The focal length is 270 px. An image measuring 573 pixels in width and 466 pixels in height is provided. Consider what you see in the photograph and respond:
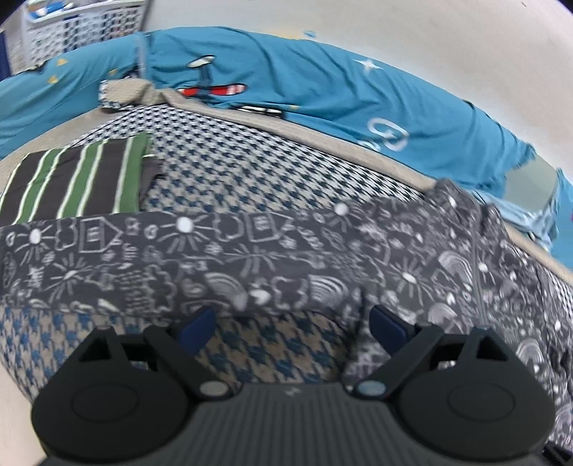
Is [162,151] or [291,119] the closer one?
[162,151]

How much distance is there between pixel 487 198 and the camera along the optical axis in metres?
0.383

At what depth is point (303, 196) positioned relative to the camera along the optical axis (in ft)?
1.119

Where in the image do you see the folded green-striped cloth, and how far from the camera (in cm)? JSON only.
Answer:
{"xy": [79, 179], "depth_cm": 26.0}

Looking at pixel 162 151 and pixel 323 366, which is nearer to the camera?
pixel 323 366

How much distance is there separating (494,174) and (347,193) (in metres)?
0.294

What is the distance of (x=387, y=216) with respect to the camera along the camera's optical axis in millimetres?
303

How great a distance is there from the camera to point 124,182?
270 mm

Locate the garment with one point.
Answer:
[179, 258]

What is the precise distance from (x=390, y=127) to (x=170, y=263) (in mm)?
403

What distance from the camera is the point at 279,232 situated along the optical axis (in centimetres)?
28.1

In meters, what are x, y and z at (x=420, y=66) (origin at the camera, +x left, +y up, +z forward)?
(-0.251, 0.352, 0.389)

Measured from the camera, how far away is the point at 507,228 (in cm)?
37.6

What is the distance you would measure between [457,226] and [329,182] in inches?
7.55

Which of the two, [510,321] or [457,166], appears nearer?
[510,321]

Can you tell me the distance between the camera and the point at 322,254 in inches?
10.03

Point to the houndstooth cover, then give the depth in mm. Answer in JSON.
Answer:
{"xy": [258, 172], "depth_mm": 357}

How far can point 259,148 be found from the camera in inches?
15.63

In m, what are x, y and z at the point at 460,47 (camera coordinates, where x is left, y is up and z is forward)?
(-0.324, 0.383, 0.325)

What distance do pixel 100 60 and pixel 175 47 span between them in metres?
0.173
